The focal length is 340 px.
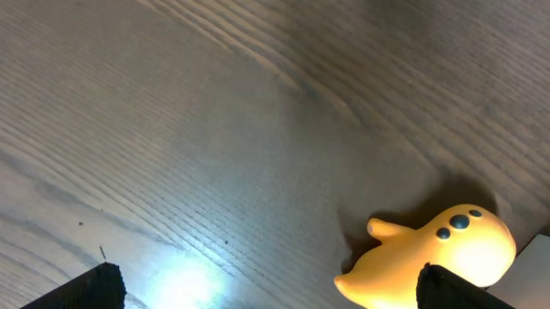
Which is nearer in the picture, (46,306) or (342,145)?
(46,306)

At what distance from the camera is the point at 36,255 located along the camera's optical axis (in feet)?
1.03

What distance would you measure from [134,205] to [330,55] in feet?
0.76

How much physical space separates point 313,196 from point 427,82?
0.491ft

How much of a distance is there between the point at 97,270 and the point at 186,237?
0.789 ft

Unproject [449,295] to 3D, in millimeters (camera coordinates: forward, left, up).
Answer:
(80, -41, -33)

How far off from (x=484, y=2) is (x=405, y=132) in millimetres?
142

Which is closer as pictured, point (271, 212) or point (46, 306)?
point (46, 306)

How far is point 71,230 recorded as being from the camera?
315 millimetres

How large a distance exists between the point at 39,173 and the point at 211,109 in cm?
17.4

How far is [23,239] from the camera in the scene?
0.31 m

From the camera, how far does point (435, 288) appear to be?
0.09 metres

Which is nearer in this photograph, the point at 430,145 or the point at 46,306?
the point at 46,306

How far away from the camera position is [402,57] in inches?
12.68

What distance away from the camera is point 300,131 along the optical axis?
319 millimetres

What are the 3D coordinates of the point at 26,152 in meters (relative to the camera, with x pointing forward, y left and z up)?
(0.315, 0.234, 0.002)

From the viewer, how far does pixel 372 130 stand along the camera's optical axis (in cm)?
32.0

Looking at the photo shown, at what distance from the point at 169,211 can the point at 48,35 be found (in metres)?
0.20

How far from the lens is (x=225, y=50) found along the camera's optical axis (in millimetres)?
320

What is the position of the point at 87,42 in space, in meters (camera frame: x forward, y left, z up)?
(0.318, 0.177, 0.105)

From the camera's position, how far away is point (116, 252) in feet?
1.03
